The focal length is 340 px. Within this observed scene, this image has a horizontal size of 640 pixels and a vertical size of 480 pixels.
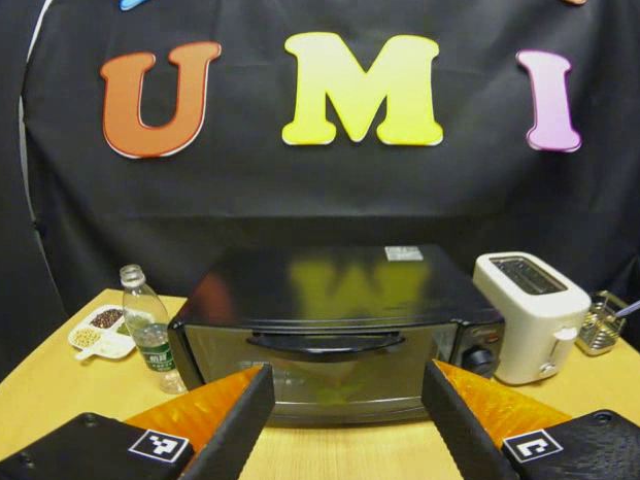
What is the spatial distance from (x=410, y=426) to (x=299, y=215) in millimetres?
487

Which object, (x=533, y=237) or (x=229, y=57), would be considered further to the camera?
(x=533, y=237)

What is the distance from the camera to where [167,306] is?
2.086ft

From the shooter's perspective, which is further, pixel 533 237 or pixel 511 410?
pixel 533 237

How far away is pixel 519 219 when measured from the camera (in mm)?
666

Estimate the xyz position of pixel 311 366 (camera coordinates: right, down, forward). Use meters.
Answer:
(-0.010, 0.139, 0.298)

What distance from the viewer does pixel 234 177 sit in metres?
0.654

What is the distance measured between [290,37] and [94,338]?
0.770 meters

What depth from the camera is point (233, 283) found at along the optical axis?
351mm

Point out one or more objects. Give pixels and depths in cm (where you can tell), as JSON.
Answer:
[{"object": "clear bottle", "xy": [148, 330]}, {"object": "black electric oven", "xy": [337, 304], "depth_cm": 30.7}, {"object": "wire basket", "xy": [605, 324]}, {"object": "toaster", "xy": [533, 314], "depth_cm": 32.1}, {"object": "handle", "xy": [325, 344], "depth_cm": 26.0}]

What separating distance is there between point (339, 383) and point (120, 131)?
71.5cm

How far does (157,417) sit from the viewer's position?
0.298 feet

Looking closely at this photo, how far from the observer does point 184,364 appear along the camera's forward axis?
29.4cm

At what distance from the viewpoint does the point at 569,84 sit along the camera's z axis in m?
0.544

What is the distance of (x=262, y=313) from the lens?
293 mm

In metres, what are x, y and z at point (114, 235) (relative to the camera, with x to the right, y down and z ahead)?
(-0.491, -0.008, 0.675)

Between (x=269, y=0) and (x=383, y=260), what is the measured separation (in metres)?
0.683

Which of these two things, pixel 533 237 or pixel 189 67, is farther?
pixel 533 237
